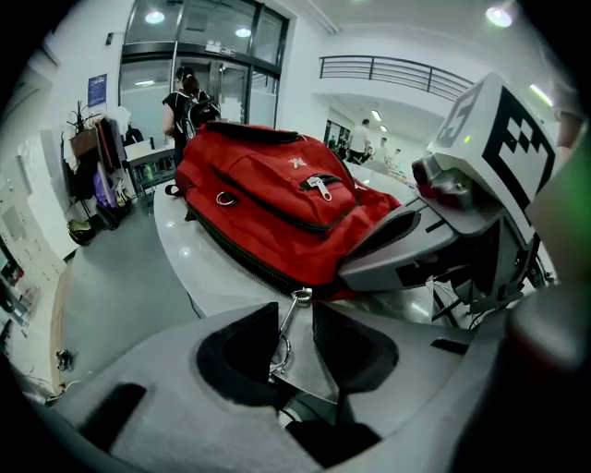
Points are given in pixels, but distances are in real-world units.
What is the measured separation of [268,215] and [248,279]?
0.269 feet

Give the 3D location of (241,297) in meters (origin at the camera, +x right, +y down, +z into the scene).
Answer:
(-0.050, 0.057, 0.119)

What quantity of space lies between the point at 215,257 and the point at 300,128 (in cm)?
479.4

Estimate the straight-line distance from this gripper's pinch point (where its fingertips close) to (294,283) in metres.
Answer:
0.019

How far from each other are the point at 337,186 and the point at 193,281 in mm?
236

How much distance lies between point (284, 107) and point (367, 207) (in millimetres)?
4141

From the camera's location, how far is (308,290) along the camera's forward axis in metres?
0.121

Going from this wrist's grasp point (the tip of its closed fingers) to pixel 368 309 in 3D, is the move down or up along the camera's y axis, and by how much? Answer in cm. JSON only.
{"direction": "down", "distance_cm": 2.9}

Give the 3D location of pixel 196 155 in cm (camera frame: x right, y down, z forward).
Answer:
(-17.8, -14.5, 19.8)

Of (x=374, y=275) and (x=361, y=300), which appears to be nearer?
(x=374, y=275)

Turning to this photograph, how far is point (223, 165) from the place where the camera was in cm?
18.3

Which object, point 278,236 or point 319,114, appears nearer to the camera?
point 278,236

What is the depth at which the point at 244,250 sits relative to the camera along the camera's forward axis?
0.137 meters

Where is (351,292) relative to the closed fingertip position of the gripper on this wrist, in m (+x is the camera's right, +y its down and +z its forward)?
(0.050, 0.005, 0.025)

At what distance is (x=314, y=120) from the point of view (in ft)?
12.565

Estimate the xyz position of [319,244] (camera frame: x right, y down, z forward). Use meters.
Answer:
(0.027, 0.009, 0.159)

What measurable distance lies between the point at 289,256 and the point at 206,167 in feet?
0.663

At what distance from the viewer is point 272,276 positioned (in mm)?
128

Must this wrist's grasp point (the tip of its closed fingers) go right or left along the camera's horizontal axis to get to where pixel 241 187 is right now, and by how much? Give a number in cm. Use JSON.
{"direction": "left", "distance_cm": 8.3}

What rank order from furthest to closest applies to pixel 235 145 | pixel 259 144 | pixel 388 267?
pixel 259 144, pixel 235 145, pixel 388 267

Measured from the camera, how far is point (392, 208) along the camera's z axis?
24.6cm

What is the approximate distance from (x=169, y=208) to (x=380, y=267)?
1.100ft

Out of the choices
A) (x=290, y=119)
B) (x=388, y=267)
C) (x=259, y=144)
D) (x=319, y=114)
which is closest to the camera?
(x=388, y=267)

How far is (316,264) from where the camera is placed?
131 millimetres

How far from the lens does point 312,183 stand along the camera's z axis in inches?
7.15

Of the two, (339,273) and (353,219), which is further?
(353,219)

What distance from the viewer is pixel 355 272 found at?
109 millimetres
